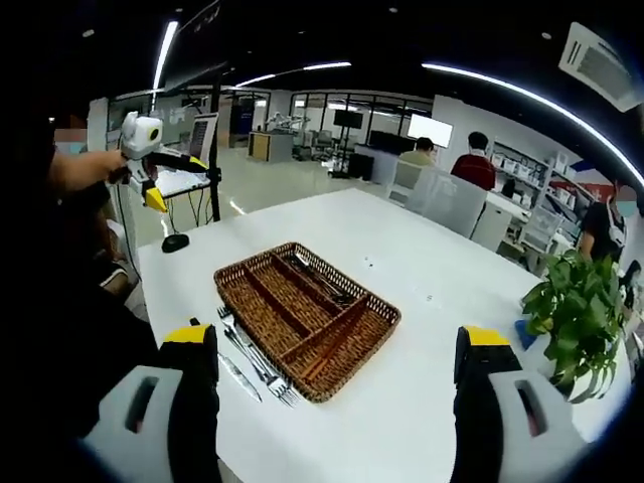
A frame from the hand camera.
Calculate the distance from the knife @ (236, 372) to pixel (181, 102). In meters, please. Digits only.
7.39
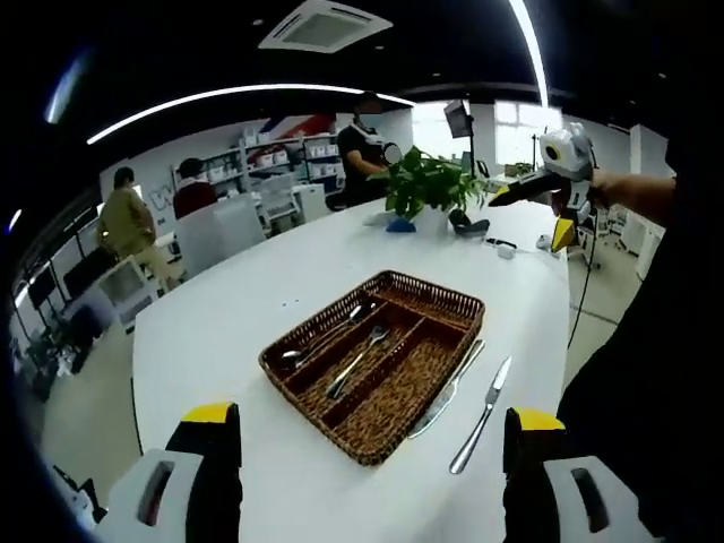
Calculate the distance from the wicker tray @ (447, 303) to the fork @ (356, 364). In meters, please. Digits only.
0.23
